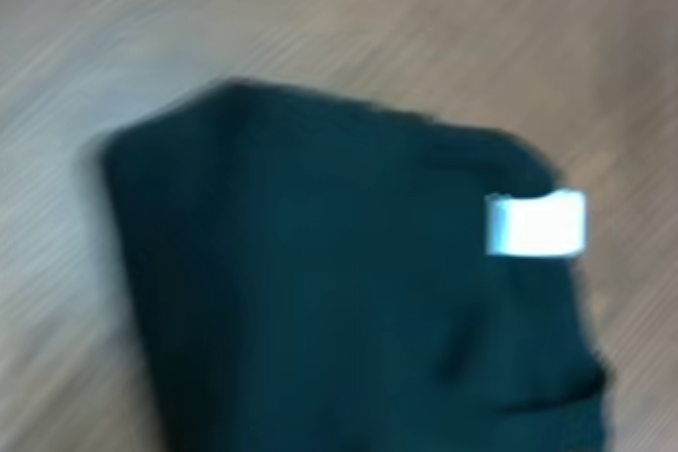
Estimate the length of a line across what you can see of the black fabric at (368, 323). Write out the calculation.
Actual size ≈ 23.0 cm
Opposite edges: (152, 378), (570, 272)
Size in the image = √((570 - 152)² + (378 - 272)²) = 431 px
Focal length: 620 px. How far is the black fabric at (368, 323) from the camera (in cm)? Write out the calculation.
Depth = focal length · actual size / size in the image = 620 · 23.0 / 431 = 33.1 cm
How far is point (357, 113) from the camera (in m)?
0.329
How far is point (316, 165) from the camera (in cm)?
31.6
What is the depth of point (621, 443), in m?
0.334
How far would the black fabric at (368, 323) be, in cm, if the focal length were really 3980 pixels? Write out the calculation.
Depth = focal length · actual size / size in the image = 3980 · 23.0 / 431 = 212.4 cm
